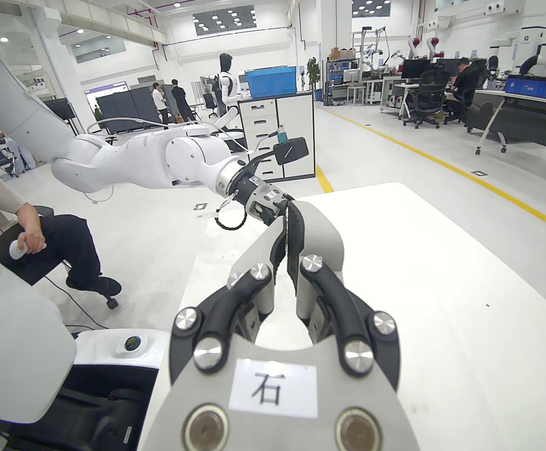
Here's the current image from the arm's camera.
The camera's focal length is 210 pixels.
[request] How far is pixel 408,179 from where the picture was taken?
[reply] 87.7in.
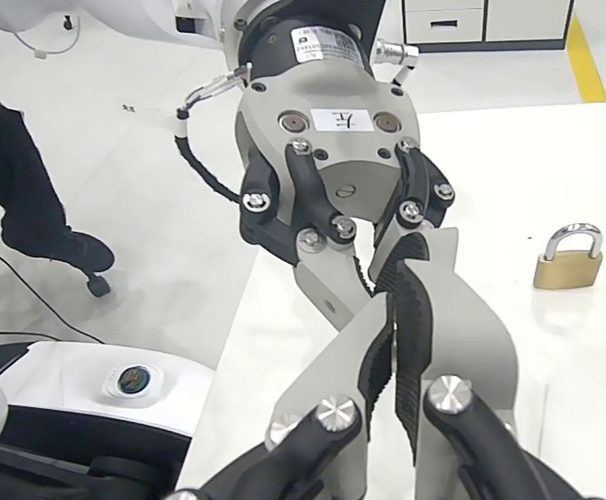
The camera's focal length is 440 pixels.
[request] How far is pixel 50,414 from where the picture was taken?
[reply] 32.5in.
